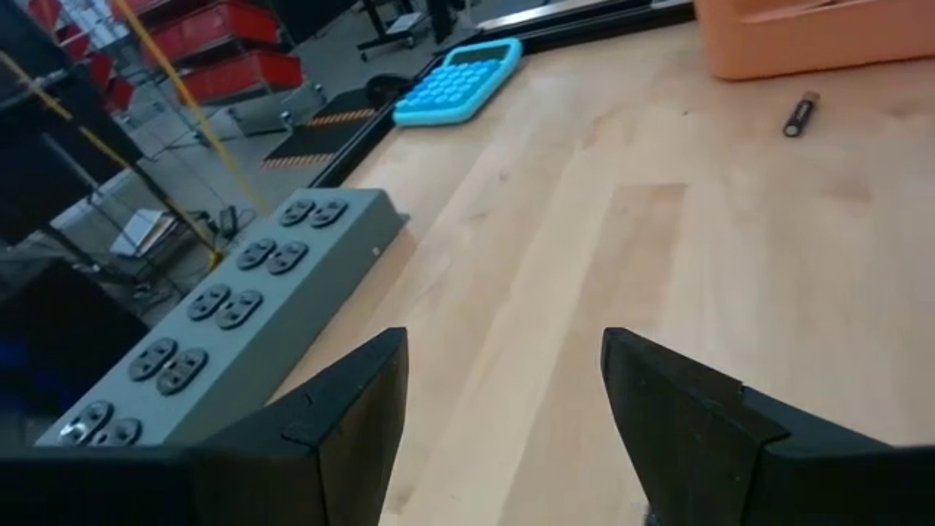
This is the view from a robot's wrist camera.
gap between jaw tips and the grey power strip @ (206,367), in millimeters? 255mm
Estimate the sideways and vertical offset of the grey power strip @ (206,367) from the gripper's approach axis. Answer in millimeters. 175mm left, 102mm down
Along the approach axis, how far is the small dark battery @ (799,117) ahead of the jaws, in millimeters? 241mm
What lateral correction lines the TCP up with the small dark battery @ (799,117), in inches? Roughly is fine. 8in right
